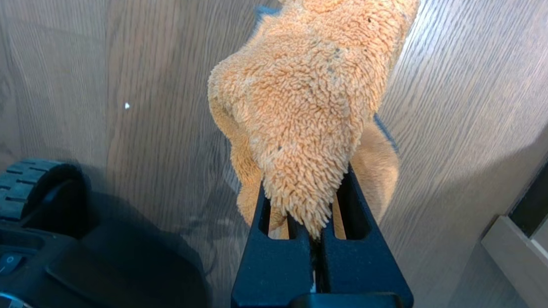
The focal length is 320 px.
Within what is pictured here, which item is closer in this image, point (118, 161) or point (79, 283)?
point (79, 283)

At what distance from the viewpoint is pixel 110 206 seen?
1.752ft

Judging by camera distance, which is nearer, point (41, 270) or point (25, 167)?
point (41, 270)

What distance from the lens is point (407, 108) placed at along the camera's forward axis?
423mm

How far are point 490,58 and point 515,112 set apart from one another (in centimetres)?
8.4

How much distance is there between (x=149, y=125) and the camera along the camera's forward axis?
46.6cm

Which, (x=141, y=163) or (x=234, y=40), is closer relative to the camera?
(x=234, y=40)

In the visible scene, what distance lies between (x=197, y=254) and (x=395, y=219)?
34.5 centimetres

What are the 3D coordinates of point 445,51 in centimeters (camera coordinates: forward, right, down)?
(39.2, 21.5, -12.9)

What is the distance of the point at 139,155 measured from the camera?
0.489 meters

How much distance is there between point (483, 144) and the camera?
43.1 cm

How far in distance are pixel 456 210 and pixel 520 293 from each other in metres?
0.129

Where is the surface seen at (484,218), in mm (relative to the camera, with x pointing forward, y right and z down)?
(476, 320, 98)

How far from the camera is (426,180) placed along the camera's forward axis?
46.2 cm

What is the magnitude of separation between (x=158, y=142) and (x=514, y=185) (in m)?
0.528

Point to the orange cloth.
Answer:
(314, 95)

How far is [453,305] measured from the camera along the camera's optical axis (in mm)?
550

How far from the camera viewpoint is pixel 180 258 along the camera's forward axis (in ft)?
1.825
